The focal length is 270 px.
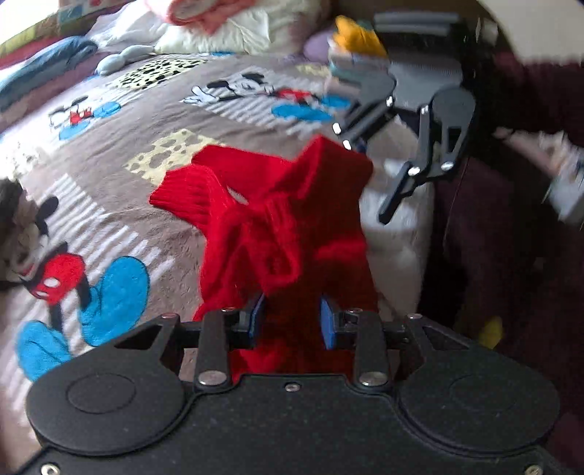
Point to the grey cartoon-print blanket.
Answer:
(120,153)

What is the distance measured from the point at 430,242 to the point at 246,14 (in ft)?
3.048

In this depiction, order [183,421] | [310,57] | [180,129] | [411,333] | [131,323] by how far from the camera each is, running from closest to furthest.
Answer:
[183,421], [411,333], [131,323], [180,129], [310,57]

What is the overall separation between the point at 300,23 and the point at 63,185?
0.880m

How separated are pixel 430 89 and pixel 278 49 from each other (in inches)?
29.42

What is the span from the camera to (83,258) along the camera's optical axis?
251mm

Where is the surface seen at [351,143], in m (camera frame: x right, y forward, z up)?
(0.052, 0.232, 0.082)

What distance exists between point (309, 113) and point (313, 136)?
0.297 ft

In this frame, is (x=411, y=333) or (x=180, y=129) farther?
(x=180, y=129)

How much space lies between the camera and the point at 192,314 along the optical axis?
0.234 metres

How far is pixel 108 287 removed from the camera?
0.773 ft

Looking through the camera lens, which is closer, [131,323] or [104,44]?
[131,323]

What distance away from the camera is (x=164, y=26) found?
825 mm

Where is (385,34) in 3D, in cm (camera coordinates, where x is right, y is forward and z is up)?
(7.9, 17.9, 17.4)

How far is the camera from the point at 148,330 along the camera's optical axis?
0.079m

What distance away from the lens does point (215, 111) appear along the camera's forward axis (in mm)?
485

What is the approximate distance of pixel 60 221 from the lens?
278 millimetres

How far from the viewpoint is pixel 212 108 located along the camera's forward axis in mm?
491
